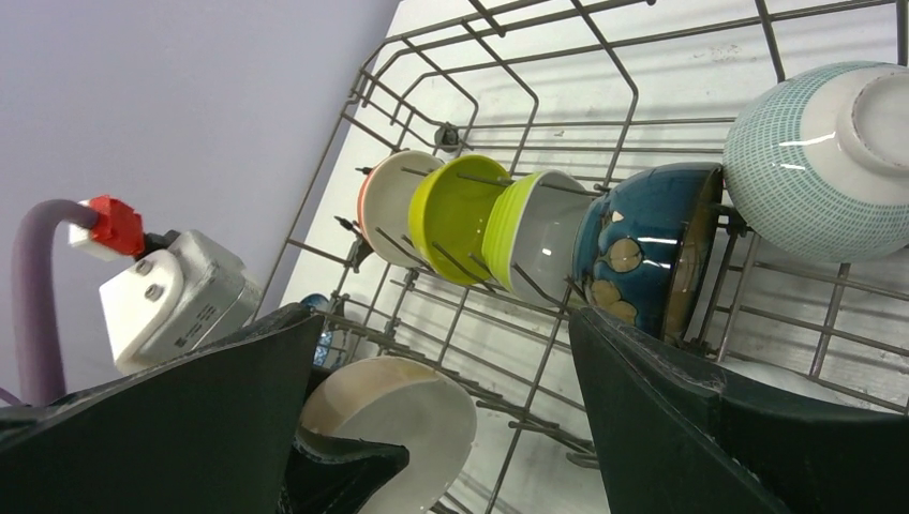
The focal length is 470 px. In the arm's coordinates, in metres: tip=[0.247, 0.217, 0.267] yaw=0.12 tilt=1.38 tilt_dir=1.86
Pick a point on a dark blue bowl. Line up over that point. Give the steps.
Dark blue bowl: at (643, 246)
Spot straight below the gripper: (694, 401)
Offset right in the picture ≈ 0.024 m, after correcting for the viewing angle (in raw pixels, the point is left of the landing spot)
Offset up in the picture ≈ 0.066 m
Picture right, in the arm's axes = (cos(yaw), sin(yaw)) = (cos(0.12), sin(0.12)) = (0.993, 0.120)
Picture up, in the arm's axes = (-sin(yaw), cos(yaw)) = (-0.120, 0.993)
Move = offset right * picture right + offset up * picture up = 0.024 * (0.993, 0.120) + 0.066 * (-0.120, 0.993) = (0.016, 0.068) m
Goal = tip + move = (0.247, 0.217) + (0.016, 0.068) = (0.263, 0.285) m
Distance to move = sqrt(0.016^2 + 0.068^2) = 0.070 m
Lined up to begin with (within 0.02 m)? 0.070 >= 0.02, so no
